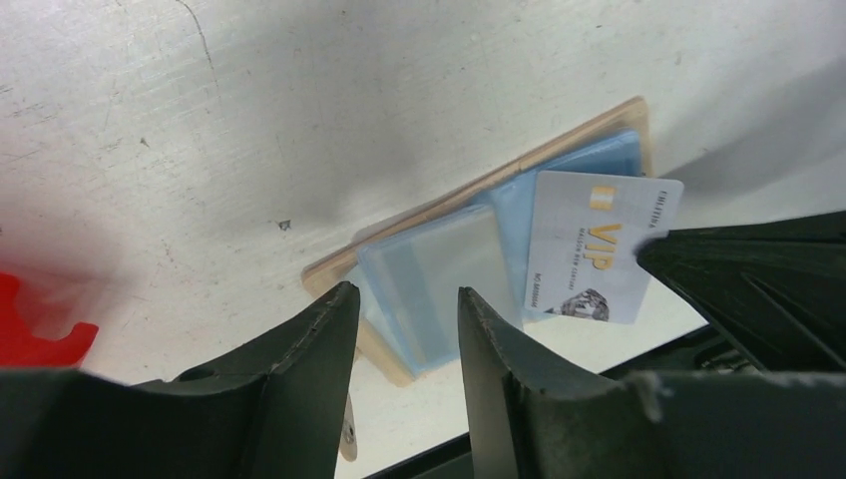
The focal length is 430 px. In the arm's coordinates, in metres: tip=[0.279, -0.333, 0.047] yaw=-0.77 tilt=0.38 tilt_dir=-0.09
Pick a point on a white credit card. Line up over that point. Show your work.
White credit card: at (604, 214)
Spot straight below the gripper: (385, 242)
Error right in the picture: about 0.088 m
Error up in the picture: about 0.006 m
Picture right, in the arm's axes = (cos(yaw), sin(yaw)) = (cos(-0.77), sin(-0.77)) = (0.718, -0.696)
Picture up, in the arm's axes = (-sin(yaw), cos(yaw)) = (0.696, 0.718)
Move = error right * picture right + error up * picture up = 0.088 * (0.718, -0.696) + 0.006 * (0.696, 0.718) = (0.067, -0.057) m
New position = tip + move = (0.279, -0.333) + (0.067, -0.057) = (0.346, -0.390) m
Length of the move = sqrt(0.067^2 + (-0.057)^2) = 0.088 m
Already lined up (within 0.02 m)? 0.088 >= 0.02, so no
